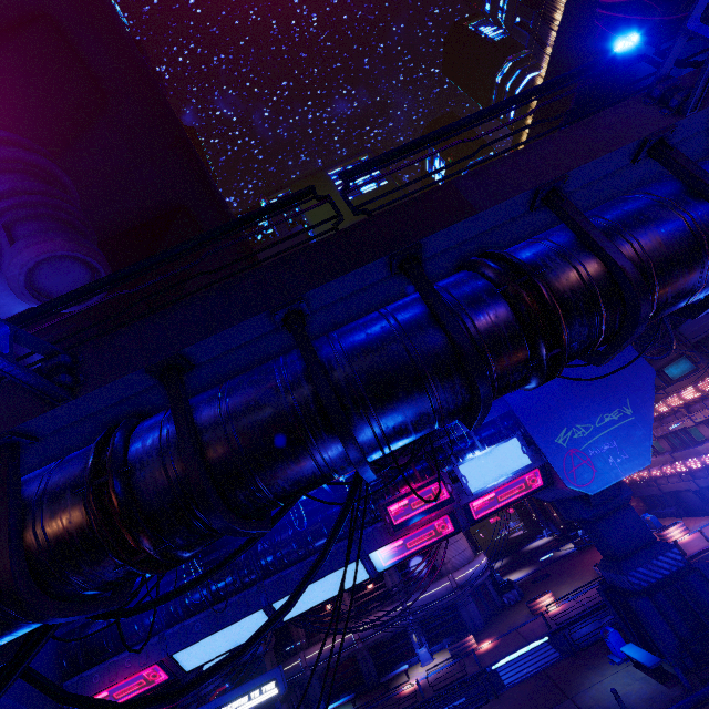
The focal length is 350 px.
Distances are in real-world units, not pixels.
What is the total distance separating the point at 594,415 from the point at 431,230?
17.9 meters

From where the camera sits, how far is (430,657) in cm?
2950

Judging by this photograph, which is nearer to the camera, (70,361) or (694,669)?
(70,361)

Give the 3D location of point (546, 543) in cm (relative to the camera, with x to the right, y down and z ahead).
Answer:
(2731, 2684, 5038)

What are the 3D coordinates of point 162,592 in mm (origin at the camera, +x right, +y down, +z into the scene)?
(-9497, 11741, 17516)

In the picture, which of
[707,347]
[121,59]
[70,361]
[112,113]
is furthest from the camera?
[112,113]

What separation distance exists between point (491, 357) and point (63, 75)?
2287 inches

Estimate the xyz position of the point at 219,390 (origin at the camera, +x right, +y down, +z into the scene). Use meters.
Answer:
(-1.60, 0.43, 4.21)

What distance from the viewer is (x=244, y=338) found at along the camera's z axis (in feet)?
13.9

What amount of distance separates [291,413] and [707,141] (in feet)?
22.9

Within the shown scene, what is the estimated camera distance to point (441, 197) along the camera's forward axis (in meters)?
4.36

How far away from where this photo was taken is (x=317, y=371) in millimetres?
3764

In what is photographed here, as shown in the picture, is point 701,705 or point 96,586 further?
point 701,705

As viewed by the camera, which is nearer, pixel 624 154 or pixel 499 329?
pixel 499 329

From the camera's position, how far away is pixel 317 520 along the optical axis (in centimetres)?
1784

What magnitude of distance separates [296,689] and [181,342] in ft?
127

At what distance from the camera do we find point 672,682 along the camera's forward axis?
14.7 meters

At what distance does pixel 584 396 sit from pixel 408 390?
18103mm

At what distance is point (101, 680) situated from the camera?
16078 mm

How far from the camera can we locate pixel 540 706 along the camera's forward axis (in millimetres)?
17406

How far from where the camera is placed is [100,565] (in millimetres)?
3725

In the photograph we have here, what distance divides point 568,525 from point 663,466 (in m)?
20.1

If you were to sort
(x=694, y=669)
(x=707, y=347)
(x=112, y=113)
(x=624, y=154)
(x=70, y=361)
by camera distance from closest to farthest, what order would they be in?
(x=70, y=361) < (x=624, y=154) < (x=694, y=669) < (x=707, y=347) < (x=112, y=113)
